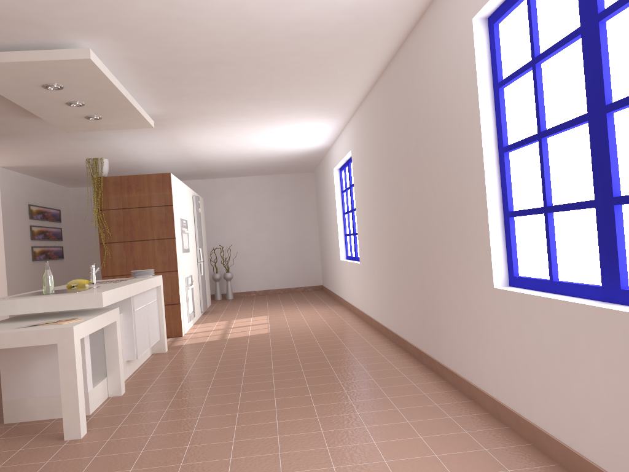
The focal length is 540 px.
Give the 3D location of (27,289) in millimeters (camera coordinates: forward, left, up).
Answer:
(8744, 4609, -863)

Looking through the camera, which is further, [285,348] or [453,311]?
[285,348]

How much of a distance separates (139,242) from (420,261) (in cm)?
378

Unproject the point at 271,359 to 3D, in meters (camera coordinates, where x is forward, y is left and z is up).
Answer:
(4.91, 0.38, -1.11)

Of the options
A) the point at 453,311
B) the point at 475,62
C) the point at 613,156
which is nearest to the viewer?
the point at 613,156

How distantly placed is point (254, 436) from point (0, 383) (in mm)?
3028

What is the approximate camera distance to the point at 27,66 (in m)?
3.70

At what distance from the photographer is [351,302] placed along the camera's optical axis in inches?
307

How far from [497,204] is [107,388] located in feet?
9.93

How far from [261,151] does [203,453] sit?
20.5 feet

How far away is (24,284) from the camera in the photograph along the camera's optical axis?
8672 mm

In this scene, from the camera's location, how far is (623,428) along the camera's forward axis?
1.89 metres

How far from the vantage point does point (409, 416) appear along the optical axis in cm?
307

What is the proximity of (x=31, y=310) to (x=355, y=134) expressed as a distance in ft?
13.4

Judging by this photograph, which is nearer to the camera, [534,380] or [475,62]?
[534,380]

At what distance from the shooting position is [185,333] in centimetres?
686

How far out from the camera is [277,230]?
11.5 meters

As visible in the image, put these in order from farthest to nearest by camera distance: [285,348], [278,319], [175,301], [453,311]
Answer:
[278,319] → [175,301] → [285,348] → [453,311]

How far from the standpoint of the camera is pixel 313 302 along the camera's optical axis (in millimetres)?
9315

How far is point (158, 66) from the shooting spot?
4287 mm

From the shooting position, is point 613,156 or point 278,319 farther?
point 278,319

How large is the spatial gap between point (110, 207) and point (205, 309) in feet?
9.05

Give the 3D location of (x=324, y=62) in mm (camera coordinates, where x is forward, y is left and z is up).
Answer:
(4519, -79, 1435)
